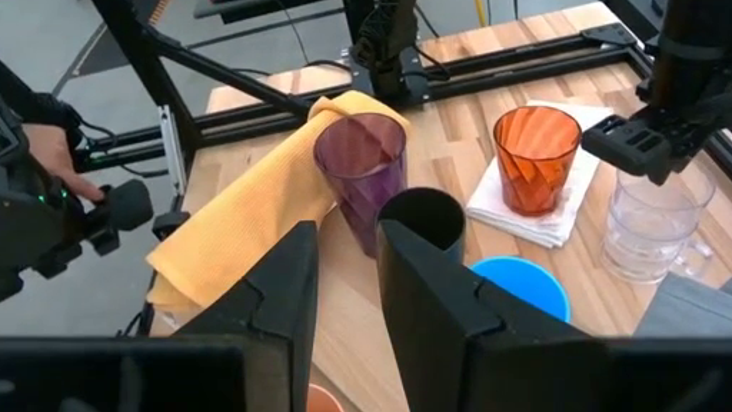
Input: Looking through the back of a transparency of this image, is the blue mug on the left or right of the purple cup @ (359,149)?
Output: left
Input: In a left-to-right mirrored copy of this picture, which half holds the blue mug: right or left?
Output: left
